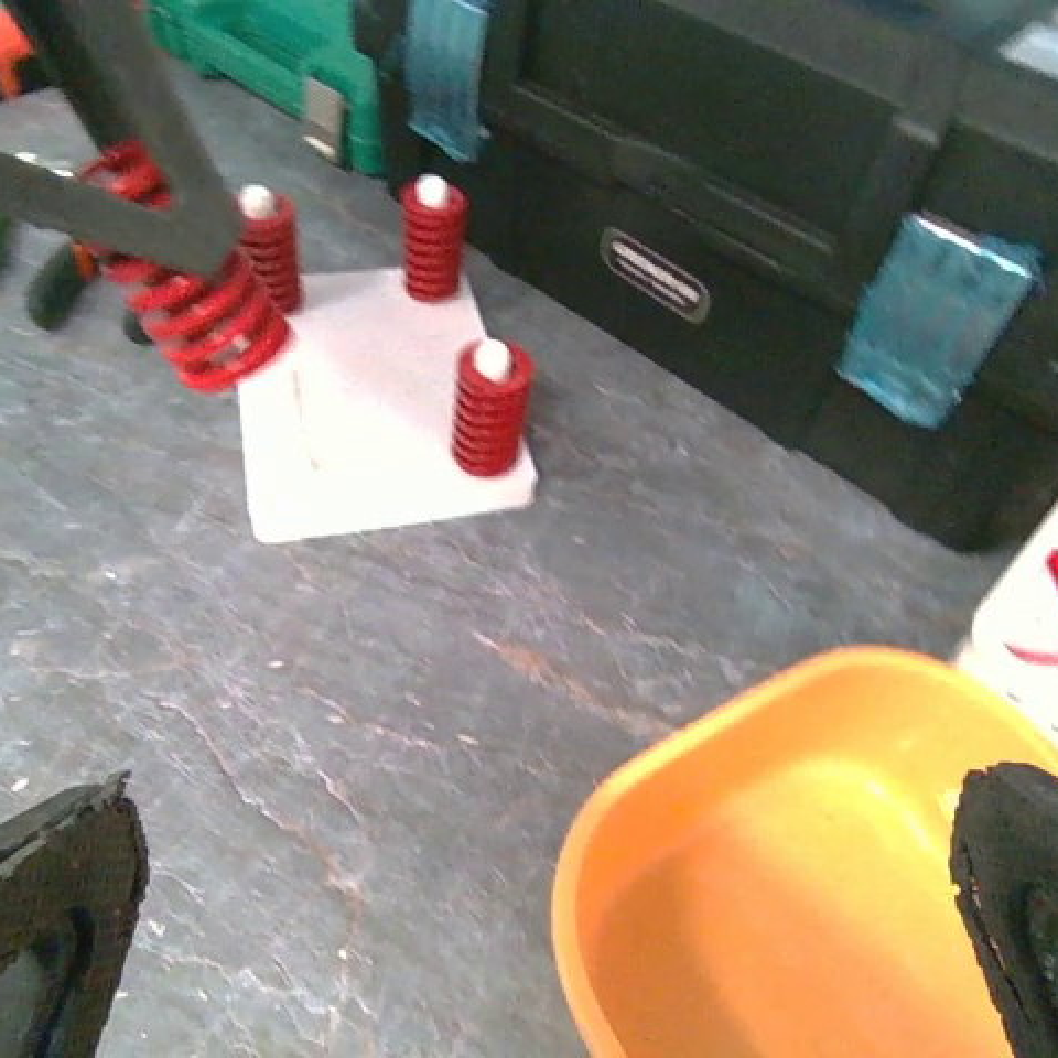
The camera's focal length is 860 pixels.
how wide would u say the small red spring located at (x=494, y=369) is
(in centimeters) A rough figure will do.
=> approx. 3 cm
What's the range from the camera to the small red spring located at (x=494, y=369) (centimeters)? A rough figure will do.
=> approx. 33 cm
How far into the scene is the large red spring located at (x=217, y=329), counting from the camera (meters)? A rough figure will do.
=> approx. 0.18 m
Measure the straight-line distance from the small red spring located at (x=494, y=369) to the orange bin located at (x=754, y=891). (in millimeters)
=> approx. 204 mm
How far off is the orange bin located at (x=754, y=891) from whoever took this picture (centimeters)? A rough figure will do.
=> approx. 28 cm
